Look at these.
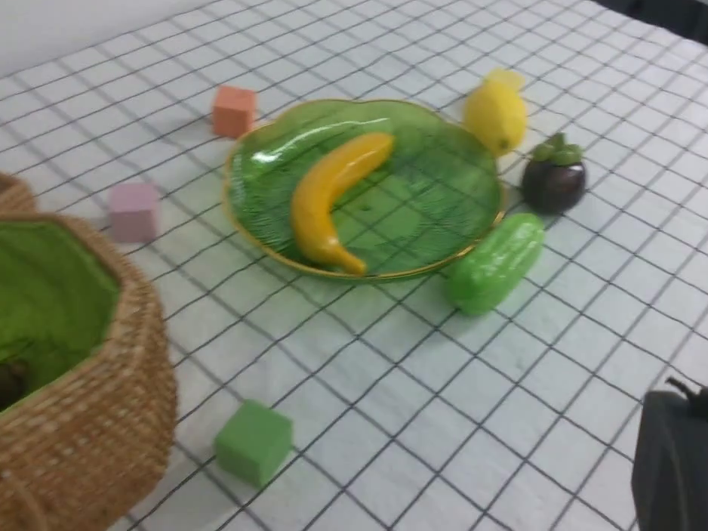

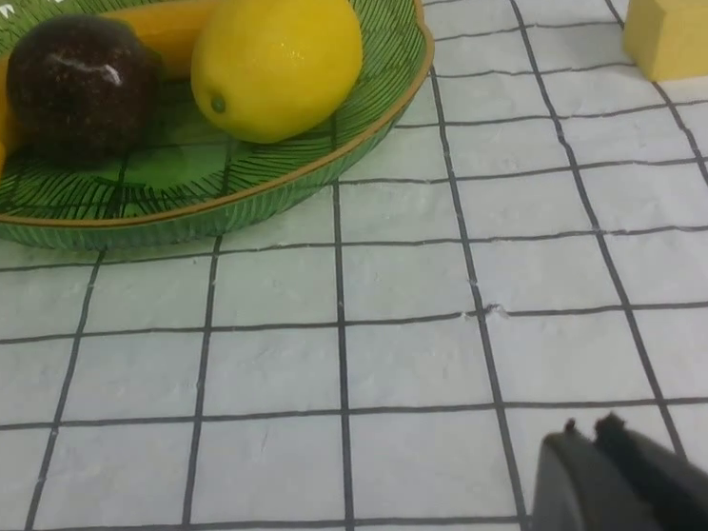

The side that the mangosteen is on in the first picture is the right.
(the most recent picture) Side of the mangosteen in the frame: left.
